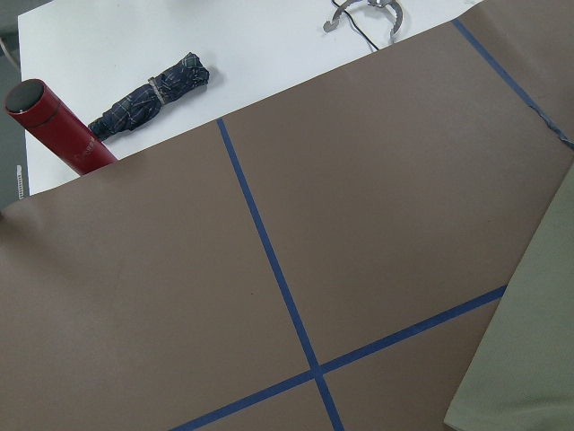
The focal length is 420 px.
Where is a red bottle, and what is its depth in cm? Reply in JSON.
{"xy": [30, 103], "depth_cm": 55.9}
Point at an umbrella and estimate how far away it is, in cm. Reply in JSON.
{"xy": [164, 89], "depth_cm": 79.1}
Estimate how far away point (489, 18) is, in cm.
64.0
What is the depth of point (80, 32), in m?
0.967
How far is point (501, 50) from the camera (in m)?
0.612
